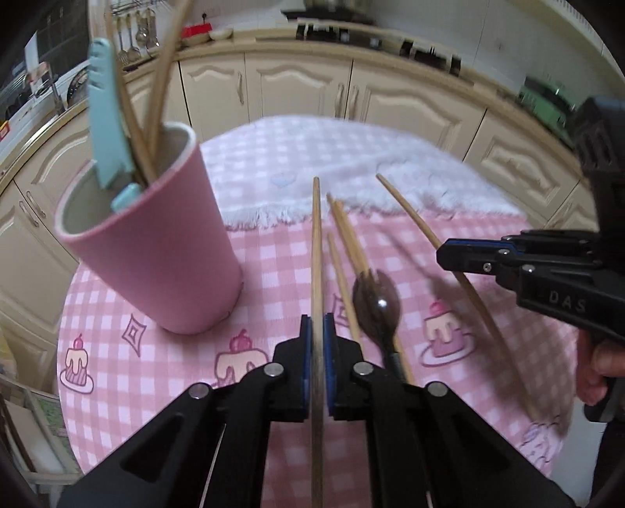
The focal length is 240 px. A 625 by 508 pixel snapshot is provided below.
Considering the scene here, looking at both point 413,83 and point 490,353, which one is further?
point 413,83

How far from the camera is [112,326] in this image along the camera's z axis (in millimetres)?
137

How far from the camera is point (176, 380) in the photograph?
12.7 centimetres

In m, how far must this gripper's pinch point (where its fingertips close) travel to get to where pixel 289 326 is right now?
0.03

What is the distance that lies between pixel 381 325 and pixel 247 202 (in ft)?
0.51

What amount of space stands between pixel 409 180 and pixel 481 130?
53.9cm

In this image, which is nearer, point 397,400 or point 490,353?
point 397,400

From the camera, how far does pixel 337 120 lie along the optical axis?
1.031ft

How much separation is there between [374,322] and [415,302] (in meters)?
0.04

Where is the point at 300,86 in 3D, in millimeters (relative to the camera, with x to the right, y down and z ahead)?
(-47, -586, 652)

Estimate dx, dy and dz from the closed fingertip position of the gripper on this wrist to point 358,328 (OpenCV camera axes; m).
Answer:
(0.029, 0.010, 0.025)

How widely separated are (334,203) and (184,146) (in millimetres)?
143

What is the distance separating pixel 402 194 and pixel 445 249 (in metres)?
0.10

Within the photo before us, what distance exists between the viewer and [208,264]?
114mm

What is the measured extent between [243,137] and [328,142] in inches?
4.46

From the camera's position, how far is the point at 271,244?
190mm

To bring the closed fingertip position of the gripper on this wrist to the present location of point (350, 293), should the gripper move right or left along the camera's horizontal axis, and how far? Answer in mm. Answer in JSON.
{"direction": "right", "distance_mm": 26}

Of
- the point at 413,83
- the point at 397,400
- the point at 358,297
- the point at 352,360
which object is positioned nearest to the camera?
the point at 397,400

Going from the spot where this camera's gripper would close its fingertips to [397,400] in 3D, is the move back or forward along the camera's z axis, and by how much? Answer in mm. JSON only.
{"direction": "back", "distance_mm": 68}

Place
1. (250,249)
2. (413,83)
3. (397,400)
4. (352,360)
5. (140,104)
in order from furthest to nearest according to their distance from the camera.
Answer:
(140,104) → (413,83) → (250,249) → (352,360) → (397,400)

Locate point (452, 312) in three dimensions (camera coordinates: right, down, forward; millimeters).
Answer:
(109, 40, 166)

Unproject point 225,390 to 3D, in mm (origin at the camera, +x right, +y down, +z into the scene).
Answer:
(-31, 45, 71)

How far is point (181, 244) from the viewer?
90 millimetres

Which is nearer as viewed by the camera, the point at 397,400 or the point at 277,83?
the point at 397,400

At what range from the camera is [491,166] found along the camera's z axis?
55.7 centimetres

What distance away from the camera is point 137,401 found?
11.1cm

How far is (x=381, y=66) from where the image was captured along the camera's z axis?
1.625ft
